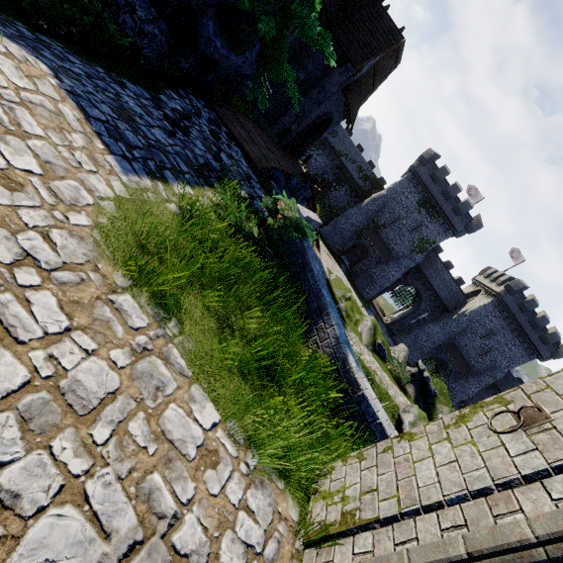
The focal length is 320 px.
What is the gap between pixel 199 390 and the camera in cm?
290

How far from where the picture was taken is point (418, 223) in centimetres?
4285

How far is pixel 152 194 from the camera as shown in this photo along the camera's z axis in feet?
14.3

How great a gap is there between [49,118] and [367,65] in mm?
19874

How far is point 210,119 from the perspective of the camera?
9272 mm

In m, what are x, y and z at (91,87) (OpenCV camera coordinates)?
(-3.09, -3.13, 5.17)

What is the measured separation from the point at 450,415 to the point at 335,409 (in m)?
2.08

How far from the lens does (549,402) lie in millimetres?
2616

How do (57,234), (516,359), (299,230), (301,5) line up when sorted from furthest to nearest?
(516,359)
(301,5)
(299,230)
(57,234)

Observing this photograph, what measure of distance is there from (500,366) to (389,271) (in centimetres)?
1985

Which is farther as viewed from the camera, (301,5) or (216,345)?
(301,5)

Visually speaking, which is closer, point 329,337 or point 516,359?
point 329,337

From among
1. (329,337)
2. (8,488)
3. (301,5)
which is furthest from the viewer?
(301,5)

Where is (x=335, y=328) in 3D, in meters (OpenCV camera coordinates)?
(0.93, 0.83, 5.49)

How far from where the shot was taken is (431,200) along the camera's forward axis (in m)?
41.6

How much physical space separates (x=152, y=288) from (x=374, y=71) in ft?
73.8

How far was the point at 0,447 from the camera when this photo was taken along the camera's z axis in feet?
5.07

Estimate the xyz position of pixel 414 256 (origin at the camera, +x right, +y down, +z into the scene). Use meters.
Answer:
(17.91, -3.25, 43.76)

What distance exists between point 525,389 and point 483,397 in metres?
54.3

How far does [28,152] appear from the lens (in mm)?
2866

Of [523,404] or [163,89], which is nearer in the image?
[523,404]

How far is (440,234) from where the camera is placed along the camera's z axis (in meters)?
42.5

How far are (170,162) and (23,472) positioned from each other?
16.0 ft
